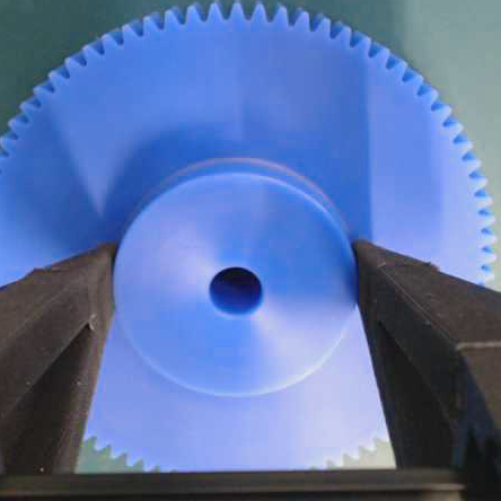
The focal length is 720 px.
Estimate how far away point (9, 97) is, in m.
0.173
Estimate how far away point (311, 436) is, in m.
0.188
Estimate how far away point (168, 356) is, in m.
0.169
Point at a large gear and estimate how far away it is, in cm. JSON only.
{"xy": [235, 144], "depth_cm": 16.4}
